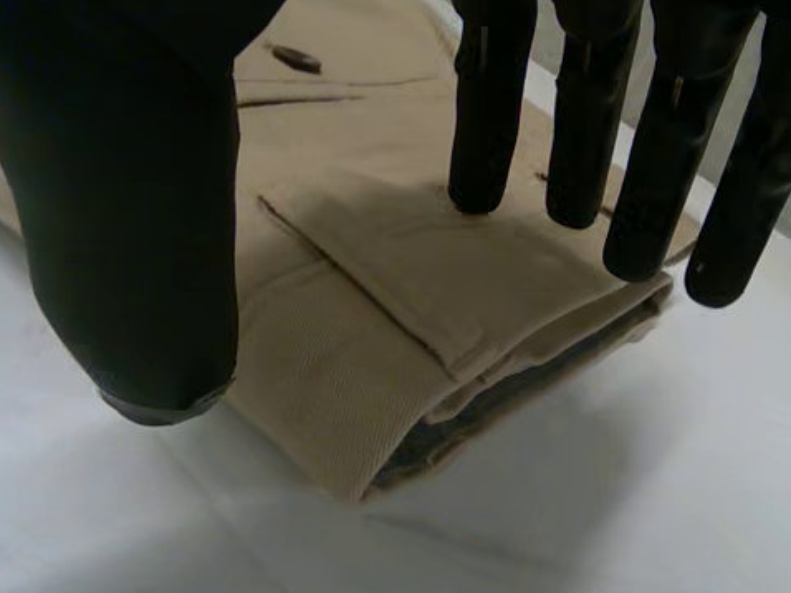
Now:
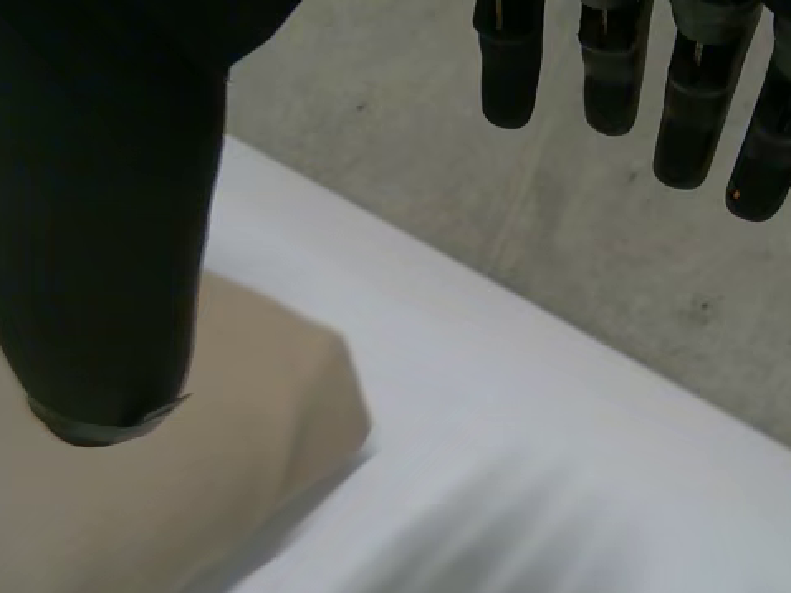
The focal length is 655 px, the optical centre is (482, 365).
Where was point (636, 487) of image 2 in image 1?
[784, 323]
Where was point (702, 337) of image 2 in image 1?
out of view
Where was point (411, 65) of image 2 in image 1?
out of view
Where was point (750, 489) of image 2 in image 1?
out of view
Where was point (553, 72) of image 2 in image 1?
out of view
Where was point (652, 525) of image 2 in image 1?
out of view
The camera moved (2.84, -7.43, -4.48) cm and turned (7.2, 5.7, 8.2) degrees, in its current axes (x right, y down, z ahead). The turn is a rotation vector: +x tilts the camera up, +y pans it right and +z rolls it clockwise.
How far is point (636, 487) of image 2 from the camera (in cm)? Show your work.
In image 1: (784, 323)
Lens distortion: small
Corrected for the turn = (784, 323) rotated by (-7.2, -5.7, -8.2) degrees = (705, 369)
Parallax in y = 369 − 487 = -118 px
Pixels from centre = 369 − 365 = 4 px
Depth = (focal length × move down − pixels from centre × move ahead) ÷ parallax = (655 × (-7.43) − 4 × (-4.48)) ÷ (-118) = (-4866.65 − (-17.92)) ÷ (-118) = -4848.73 ÷ (-118) = 41.1 cm
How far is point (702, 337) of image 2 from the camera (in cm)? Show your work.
In image 1: out of view, so can't triangulate
Depth ≈ 59.7 cm
